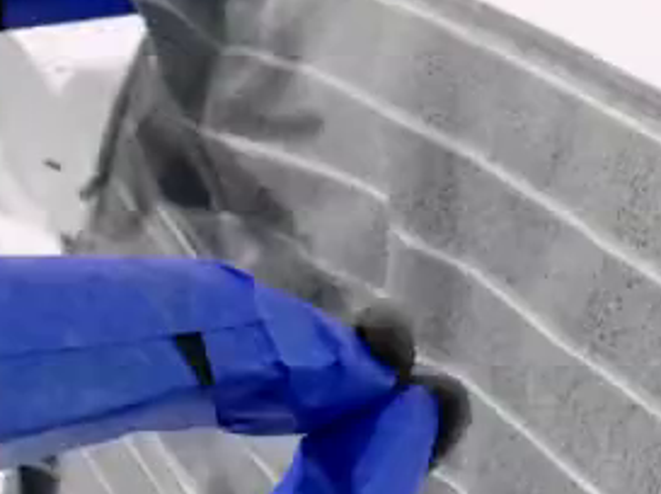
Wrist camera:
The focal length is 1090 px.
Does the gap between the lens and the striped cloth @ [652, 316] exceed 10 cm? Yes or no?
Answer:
yes
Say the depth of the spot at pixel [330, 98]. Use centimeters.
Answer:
30.8
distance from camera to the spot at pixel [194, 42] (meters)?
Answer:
0.368
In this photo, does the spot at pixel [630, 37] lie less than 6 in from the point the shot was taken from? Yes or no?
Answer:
no
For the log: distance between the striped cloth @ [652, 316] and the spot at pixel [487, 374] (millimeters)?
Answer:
52
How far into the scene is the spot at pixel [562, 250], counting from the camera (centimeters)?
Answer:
23.3
